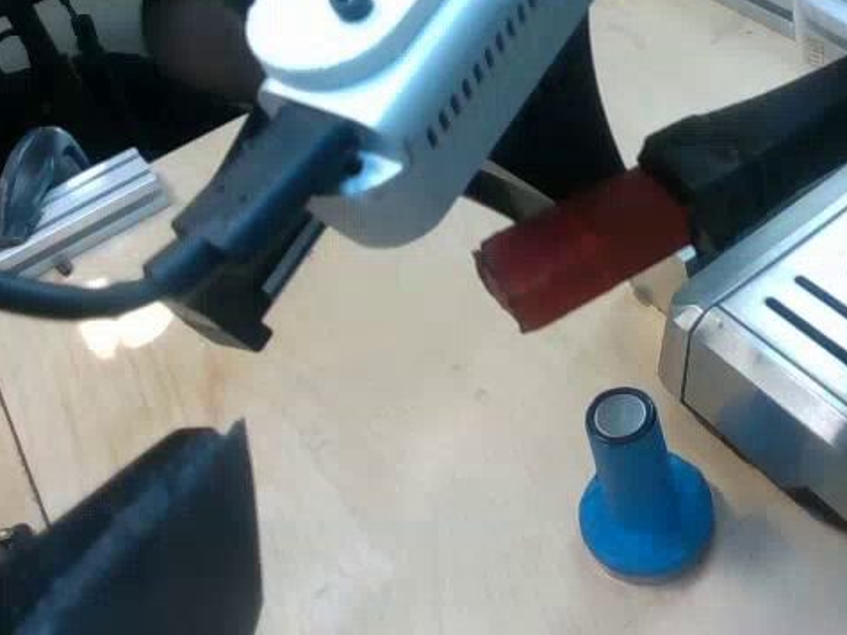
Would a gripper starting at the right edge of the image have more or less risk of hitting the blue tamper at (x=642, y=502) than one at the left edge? More
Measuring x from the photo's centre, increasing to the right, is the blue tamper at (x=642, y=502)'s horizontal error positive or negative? Positive
